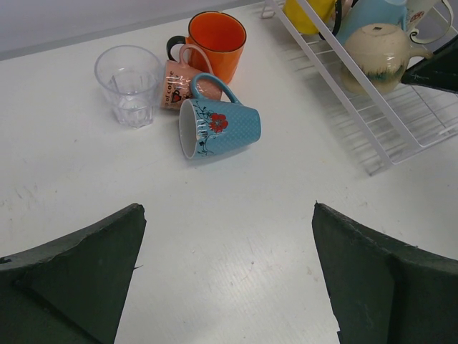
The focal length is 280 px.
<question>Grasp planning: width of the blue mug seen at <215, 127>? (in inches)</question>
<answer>4.0in.</answer>
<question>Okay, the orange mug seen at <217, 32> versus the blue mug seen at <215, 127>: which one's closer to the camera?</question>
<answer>The blue mug.</answer>
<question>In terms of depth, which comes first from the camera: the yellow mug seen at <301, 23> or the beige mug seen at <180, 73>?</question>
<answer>The beige mug.</answer>
